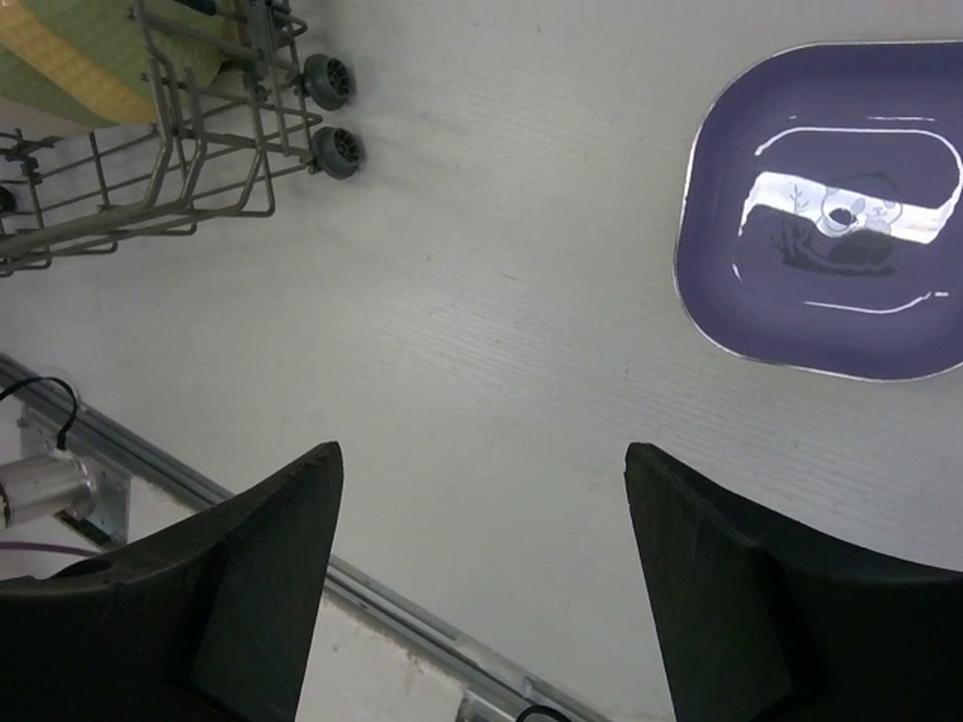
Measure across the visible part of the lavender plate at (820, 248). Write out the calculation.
Physical size ≈ 15.5 cm
Edges: (819, 45), (819, 370)
Size in the image = 370 - 45 = 325 px
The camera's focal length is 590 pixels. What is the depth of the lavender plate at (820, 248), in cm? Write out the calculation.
Depth = focal length · physical size / size in the image = 590 · 15.5 / 325 = 28.1 cm
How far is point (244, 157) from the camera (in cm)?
46.4
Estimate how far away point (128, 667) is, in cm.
6.1
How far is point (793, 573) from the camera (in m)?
0.07
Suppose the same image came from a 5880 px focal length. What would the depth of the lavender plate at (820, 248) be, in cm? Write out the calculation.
Depth = focal length · physical size / size in the image = 5880 · 15.5 / 325 = 280.4 cm
